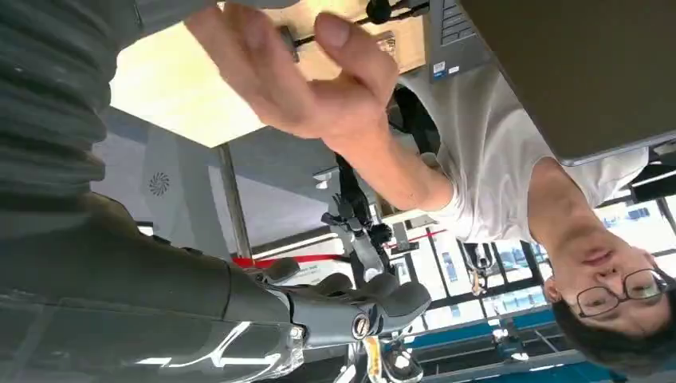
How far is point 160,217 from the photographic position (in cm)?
132.8

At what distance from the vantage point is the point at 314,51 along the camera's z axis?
41.2 cm

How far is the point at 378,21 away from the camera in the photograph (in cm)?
35.2
